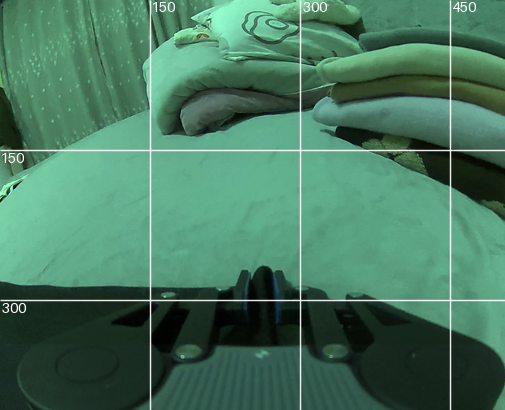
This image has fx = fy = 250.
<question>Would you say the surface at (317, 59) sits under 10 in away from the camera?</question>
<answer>No.</answer>
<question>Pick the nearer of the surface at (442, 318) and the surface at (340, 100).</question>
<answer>The surface at (442, 318).</answer>
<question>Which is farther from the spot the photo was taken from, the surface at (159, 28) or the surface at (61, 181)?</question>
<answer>The surface at (159, 28).</answer>
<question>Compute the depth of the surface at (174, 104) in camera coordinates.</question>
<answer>20.3 in.</answer>
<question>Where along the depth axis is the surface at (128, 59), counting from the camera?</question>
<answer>71.5 in.</answer>
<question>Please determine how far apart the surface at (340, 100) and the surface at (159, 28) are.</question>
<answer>91.5 in.</answer>
